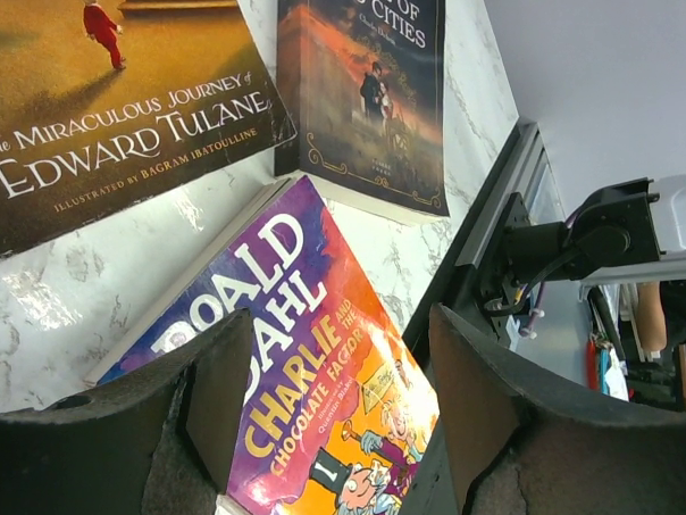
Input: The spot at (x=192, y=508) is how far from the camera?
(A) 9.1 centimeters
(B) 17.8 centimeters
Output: A
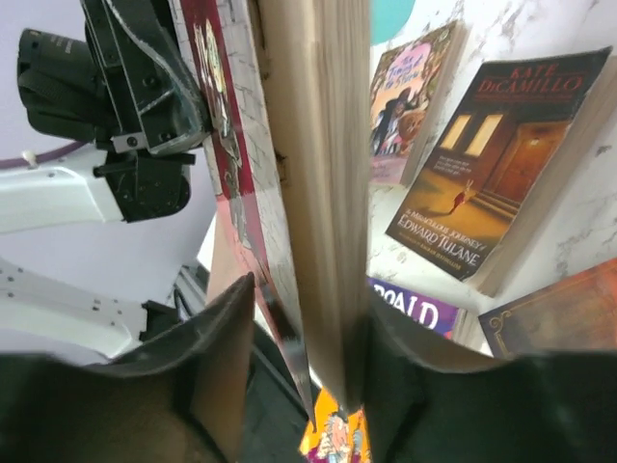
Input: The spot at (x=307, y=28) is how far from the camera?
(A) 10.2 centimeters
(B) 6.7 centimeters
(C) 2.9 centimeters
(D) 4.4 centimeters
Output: B
